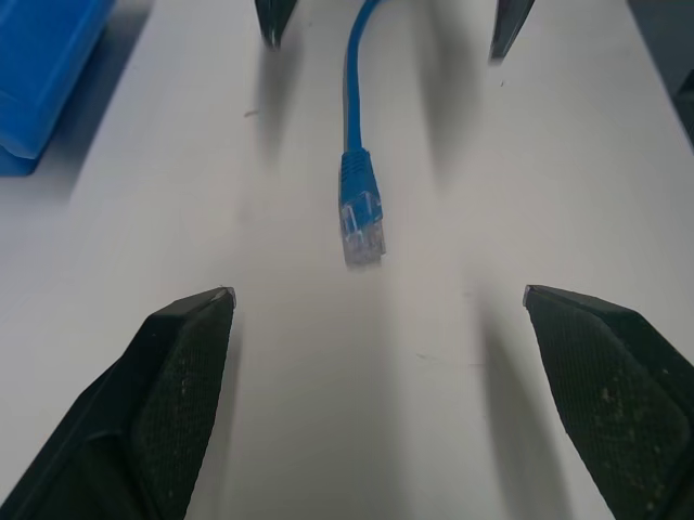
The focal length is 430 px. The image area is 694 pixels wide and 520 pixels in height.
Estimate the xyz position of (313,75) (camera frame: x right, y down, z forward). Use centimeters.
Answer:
(-1.4, -7.9, 18.2)

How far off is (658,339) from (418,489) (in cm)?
6.9

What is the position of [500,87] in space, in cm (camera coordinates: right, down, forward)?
(6.3, -7.1, 17.4)

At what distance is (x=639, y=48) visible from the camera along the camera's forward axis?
0.183m

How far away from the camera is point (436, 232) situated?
14.3cm

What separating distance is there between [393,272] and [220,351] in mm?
64

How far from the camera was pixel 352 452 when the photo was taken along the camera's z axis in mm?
113

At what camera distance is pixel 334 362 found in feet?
0.410

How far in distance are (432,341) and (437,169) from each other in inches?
2.53

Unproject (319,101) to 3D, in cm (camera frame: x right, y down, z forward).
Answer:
(-1.1, -6.5, 17.5)

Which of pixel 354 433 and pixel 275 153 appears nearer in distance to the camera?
pixel 354 433

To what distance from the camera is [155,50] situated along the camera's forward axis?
20.0 centimetres

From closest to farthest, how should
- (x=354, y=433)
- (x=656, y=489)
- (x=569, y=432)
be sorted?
(x=656, y=489), (x=569, y=432), (x=354, y=433)

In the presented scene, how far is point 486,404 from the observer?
0.117m

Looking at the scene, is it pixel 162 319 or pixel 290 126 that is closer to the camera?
pixel 162 319

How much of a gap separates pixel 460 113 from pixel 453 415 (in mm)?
114

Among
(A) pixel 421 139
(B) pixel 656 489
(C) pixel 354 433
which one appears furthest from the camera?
(A) pixel 421 139

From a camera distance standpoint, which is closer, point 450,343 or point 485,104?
point 450,343

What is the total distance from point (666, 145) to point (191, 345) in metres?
0.180

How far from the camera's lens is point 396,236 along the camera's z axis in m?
0.143

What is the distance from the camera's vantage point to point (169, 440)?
0.066 m

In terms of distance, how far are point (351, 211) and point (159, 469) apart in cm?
9.5

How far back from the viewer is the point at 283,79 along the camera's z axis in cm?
18.3
